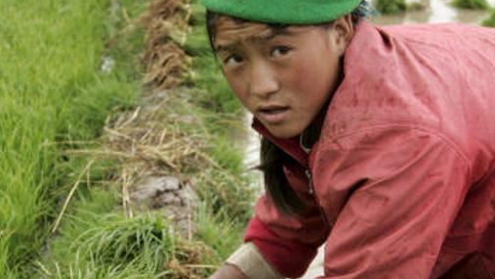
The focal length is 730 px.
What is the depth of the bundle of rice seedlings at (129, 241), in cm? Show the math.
Endpoints: (76, 238), (172, 238)
True span ≈ 31.1 cm
Span in the image = 172 − 76 = 96 px
Depth = focal length × true span / span in the image = 730 × 31.1 / 96 = 236.5 cm
